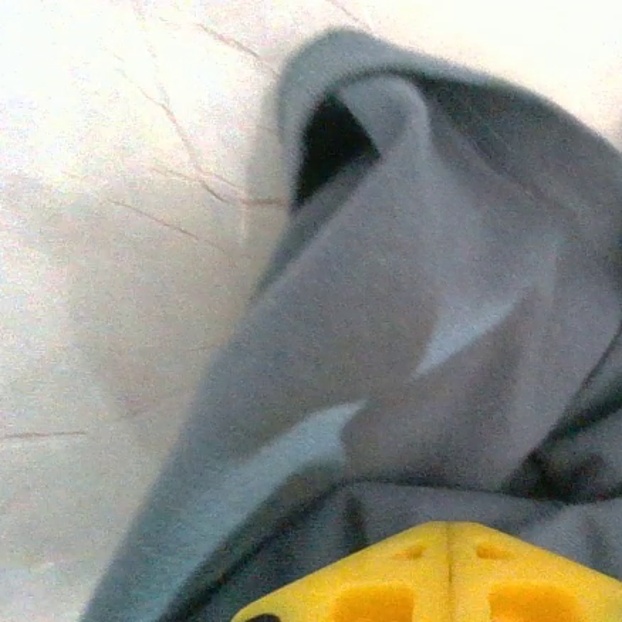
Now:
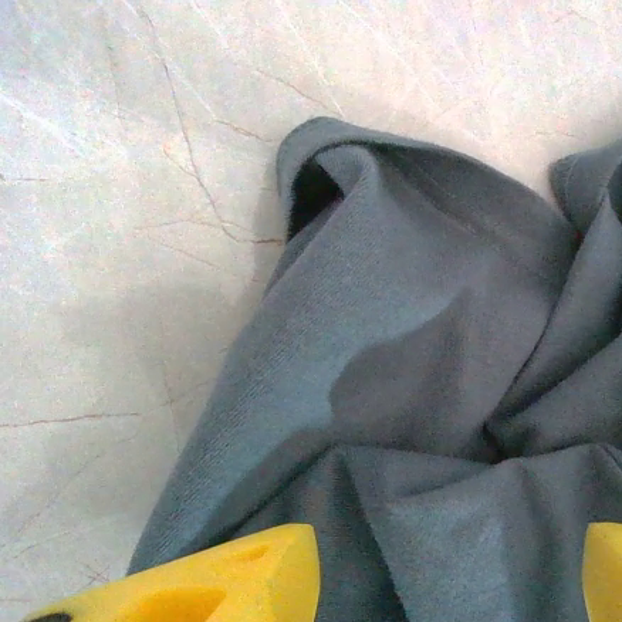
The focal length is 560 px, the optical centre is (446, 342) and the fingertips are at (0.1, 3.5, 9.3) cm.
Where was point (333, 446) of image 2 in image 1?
[343, 484]
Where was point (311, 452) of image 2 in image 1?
[316, 491]
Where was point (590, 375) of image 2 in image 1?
out of view
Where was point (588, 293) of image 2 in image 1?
out of view
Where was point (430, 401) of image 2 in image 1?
[471, 425]
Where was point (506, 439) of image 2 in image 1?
[558, 466]
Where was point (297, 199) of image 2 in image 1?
[310, 152]
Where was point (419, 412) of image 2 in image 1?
[456, 437]
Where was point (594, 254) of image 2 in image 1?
out of view
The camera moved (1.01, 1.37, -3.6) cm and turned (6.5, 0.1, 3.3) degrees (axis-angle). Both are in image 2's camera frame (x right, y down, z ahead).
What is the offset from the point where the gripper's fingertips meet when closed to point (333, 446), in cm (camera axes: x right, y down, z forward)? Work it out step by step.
In image 1: (343, 484)
Lens distortion: small
Corrected for the turn = (343, 484) rotated by (-6.5, -0.1, -3.3) degrees = (349, 560)
Parallax in y = 560 - 446 = 114 px
Pixels from centre = 560 - 342 = 218 px
Depth = (focal length · move down - pixels from centre · move ahead) / parallax = (560 · 1.37 - 218 · (-3.6)) / 114 = (767.2 - (-784.8)) / 114 = 1552 / 114 = 13.6 cm
Right of the camera = (x - centre x) · depth / focal length = (333 - 446) · 13.6 / 560 = -2.7 cm
Down from the camera = (y - centre y) · depth / focal length = (446 - 342) · 13.6 / 560 = 2.5 cm
Offset = (right, down, depth) - fingertips = (-2.7, 2.5, 13.6) - (0.1, 3.5, 9.3) = (-2.8, -1.0, 4.3) cm
Between the fingers? no
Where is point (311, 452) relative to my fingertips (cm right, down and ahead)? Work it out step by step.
In image 1: (316, 491)
Lens distortion: small
Corrected for the turn = (316, 491) rotated by (-6.5, -0.1, -3.3) degrees = (321, 569)
Parallax in y = 569 - 452 = 117 px
Pixels from centre = 569 - 342 = 227 px
Depth = (focal length · move down - pixels from centre · move ahead) / parallax = (560 · 1.37 - 227 · (-3.6)) / 117 = (767.2 - (-817.2)) / 117 = 1584.4 / 117 = 13.5 cm
Right of the camera = (x - centre x) · depth / focal length = (311 - 446) · 13.5 / 560 = -3.3 cm
Down from the camera = (y - centre y) · depth / focal length = (452 - 342) · 13.5 / 560 = 2.7 cm
Offset = (right, down, depth) - fingertips = (-3.3, 2.7, 13.5) - (0.1, 3.5, 9.3) = (-3.4, -0.8, 4.2) cm
Between the fingers? no
